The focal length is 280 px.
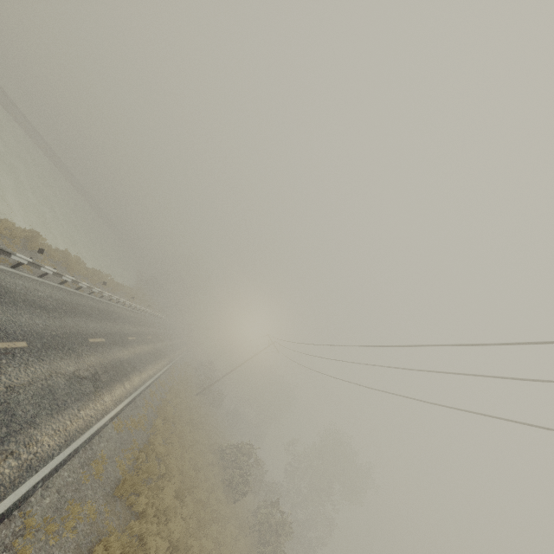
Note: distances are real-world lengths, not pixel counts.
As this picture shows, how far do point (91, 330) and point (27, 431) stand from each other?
895 centimetres

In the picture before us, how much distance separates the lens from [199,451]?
20.5m

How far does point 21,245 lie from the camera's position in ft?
46.5

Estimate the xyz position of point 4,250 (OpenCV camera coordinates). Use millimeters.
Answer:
(-9913, -961, 10086)

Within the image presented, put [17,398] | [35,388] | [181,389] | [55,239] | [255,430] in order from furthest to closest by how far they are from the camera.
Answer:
[255,430] > [181,389] > [55,239] > [35,388] > [17,398]

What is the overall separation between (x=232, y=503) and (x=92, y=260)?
26717mm

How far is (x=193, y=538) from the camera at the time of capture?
1138cm

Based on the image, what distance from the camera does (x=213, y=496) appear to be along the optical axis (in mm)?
16859

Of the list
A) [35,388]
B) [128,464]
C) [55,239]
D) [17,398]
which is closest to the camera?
[17,398]

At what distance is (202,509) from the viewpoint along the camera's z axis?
1407cm

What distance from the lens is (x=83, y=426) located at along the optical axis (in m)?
9.57

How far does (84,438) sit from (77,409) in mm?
1042

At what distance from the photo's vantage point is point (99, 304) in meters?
19.8

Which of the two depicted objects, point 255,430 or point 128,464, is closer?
point 128,464

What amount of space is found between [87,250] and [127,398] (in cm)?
2353

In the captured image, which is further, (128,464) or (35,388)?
(128,464)

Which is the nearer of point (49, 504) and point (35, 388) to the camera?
point (49, 504)
